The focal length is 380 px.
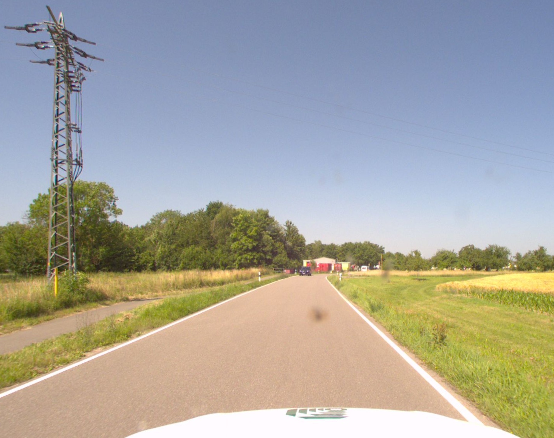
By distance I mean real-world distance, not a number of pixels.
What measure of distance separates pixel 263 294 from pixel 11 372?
15.8 meters

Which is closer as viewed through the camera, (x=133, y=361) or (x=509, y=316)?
(x=133, y=361)

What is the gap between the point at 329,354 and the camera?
6.25 m

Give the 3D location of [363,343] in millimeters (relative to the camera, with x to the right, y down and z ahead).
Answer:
(1735, 2446, 7146)

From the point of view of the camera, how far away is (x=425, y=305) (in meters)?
20.7

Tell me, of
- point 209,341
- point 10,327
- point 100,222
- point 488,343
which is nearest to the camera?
point 209,341

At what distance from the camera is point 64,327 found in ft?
39.7

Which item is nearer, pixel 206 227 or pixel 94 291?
pixel 94 291

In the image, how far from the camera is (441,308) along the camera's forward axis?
62.1ft

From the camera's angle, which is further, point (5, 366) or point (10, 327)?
point (10, 327)

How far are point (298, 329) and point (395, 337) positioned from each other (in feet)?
8.04

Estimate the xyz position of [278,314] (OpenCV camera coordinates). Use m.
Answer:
(0.07, 3.05, 11.90)

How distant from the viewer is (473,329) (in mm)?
12929

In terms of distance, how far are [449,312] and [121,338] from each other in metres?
15.2

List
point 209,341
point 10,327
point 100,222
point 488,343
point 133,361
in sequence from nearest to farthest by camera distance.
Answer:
1. point 133,361
2. point 209,341
3. point 488,343
4. point 10,327
5. point 100,222

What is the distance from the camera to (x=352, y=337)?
771 centimetres

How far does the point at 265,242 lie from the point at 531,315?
6419cm

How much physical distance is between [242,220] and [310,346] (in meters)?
72.9

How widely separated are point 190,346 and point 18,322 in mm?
8832

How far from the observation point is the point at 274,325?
31.5ft

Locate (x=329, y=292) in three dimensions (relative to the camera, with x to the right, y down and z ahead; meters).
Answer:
(3.35, 4.51, 22.76)

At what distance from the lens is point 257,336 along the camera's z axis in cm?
815

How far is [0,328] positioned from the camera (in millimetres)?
11539
